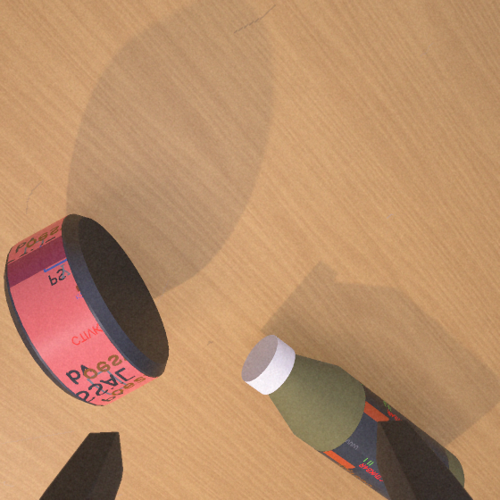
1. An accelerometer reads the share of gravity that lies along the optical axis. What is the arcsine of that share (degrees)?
73
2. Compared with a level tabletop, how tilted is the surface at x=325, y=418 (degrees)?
19
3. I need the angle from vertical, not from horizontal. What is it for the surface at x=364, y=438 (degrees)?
78
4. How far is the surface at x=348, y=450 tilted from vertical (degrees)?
75
